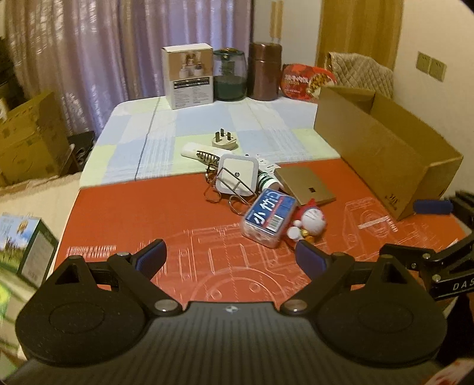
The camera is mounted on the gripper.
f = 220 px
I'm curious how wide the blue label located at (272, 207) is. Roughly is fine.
5 cm

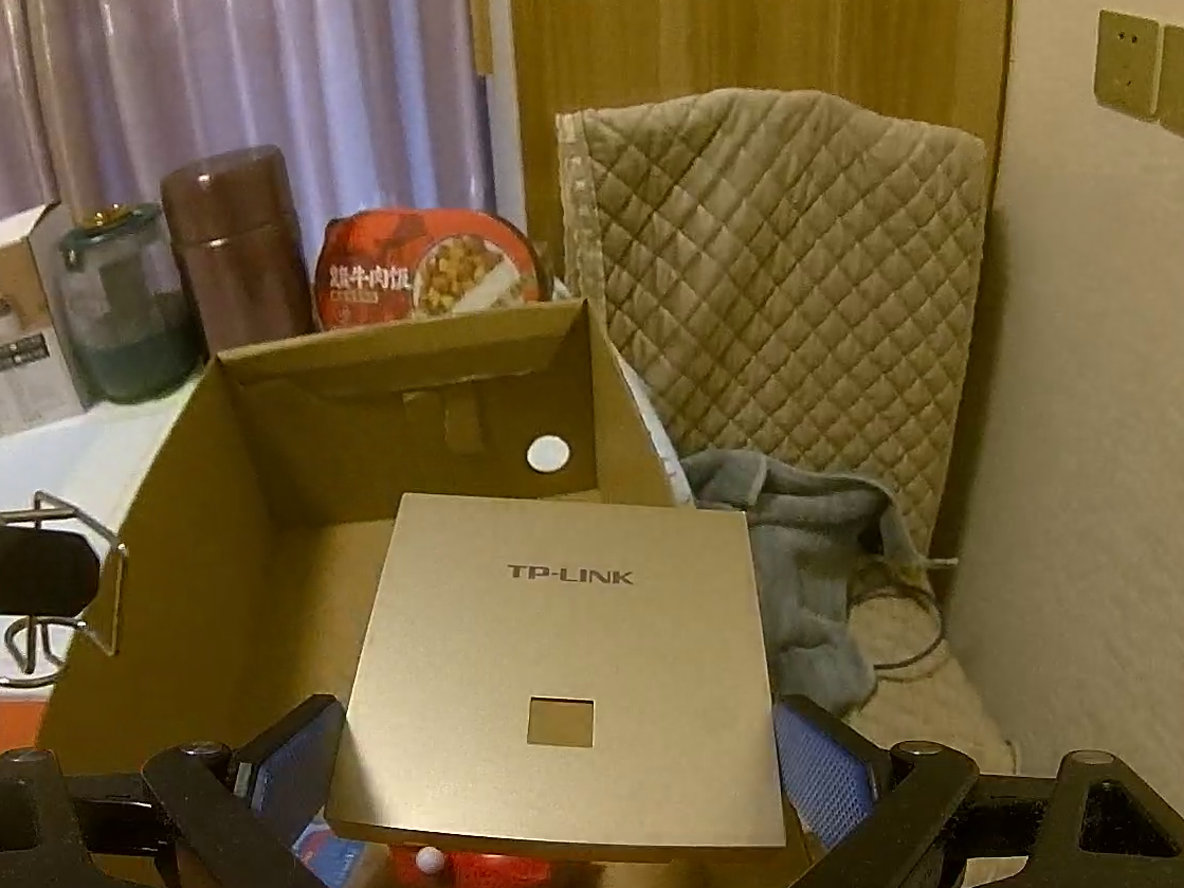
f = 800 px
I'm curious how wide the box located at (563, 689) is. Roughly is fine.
8 cm

